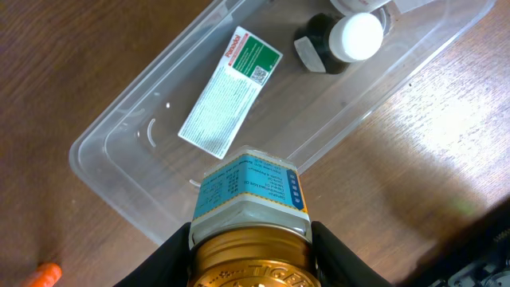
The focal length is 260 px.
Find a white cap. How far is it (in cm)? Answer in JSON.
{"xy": [356, 32], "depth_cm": 16.5}
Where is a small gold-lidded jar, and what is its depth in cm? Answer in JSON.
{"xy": [256, 255], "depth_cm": 6.7}
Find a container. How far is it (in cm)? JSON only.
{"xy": [140, 167], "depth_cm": 29.7}
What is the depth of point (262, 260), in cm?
6.6
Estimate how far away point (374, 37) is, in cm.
16.6
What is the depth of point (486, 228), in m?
0.344
